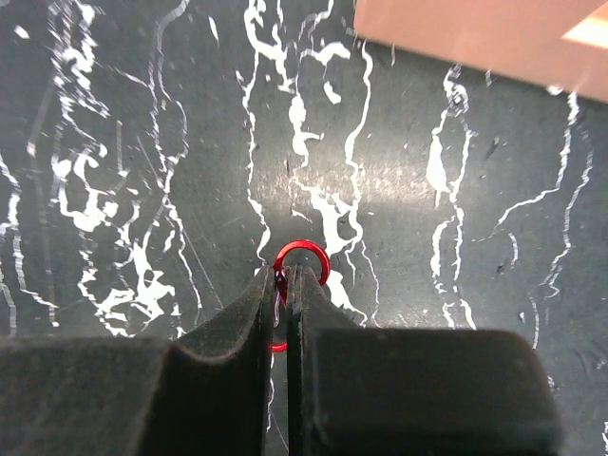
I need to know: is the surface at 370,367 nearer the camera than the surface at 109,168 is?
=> yes
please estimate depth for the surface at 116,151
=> approximately 19.4 cm
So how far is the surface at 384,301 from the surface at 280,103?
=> approximately 11.4 cm
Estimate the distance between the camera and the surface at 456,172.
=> approximately 18.6 cm
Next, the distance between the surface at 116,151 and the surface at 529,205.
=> approximately 21.3 cm
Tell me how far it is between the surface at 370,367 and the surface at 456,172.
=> approximately 17.2 cm
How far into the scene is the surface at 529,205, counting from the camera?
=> approximately 18.5 cm
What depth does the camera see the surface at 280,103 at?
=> approximately 18.9 cm
